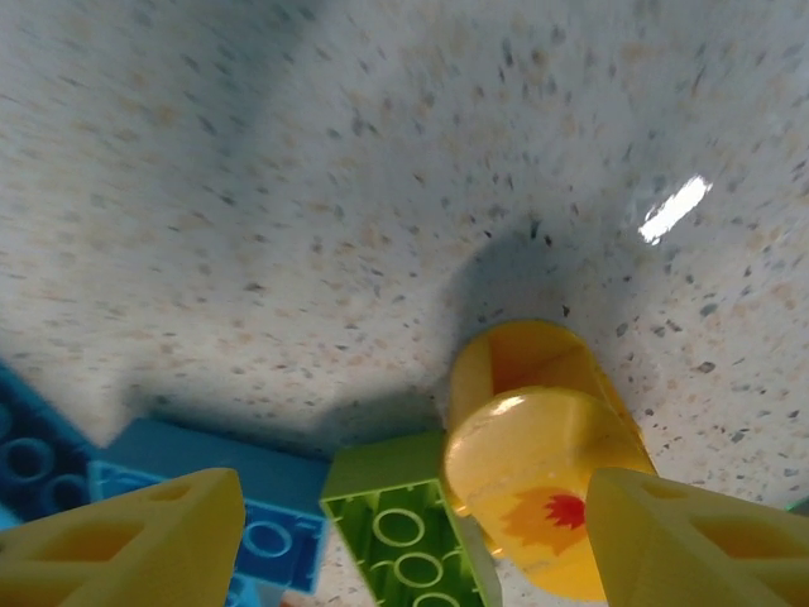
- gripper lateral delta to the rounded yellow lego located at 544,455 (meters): 0.026 to the right
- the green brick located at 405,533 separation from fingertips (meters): 0.044
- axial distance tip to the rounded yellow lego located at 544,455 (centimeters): 0.8
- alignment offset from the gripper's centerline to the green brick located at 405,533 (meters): 0.002 to the left; 0.038 down
